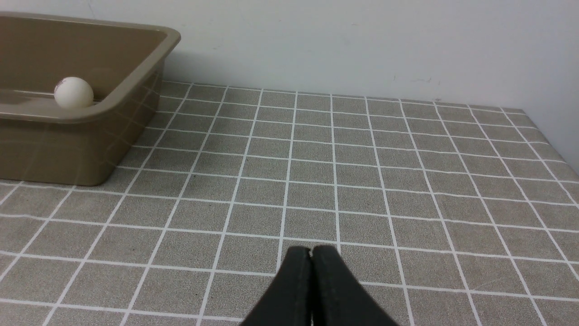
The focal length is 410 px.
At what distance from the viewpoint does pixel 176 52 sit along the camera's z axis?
0.561 meters

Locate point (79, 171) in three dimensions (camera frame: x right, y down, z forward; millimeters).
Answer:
(-195, 1, 368)

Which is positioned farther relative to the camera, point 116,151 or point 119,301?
point 116,151

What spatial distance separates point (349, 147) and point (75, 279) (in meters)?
0.303

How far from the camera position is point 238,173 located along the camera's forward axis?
42.1 cm

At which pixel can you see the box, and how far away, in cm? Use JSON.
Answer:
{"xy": [81, 149], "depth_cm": 34.8}

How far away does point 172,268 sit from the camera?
31.5 cm

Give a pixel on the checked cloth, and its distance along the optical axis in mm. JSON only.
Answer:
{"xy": [407, 181], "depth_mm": 429}

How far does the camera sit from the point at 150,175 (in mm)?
409

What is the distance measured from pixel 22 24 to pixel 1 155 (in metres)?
0.205

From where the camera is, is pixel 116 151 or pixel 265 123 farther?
pixel 265 123

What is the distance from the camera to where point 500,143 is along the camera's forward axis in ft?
1.666

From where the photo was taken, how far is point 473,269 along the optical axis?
0.335 metres

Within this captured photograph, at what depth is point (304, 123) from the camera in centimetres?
51.7

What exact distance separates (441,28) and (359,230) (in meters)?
0.318

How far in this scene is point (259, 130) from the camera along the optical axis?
497 mm

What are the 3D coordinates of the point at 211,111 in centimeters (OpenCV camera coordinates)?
(-11.2, -7.6, 52.9)

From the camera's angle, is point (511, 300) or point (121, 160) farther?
point (121, 160)

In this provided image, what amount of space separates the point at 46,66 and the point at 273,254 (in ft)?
1.251
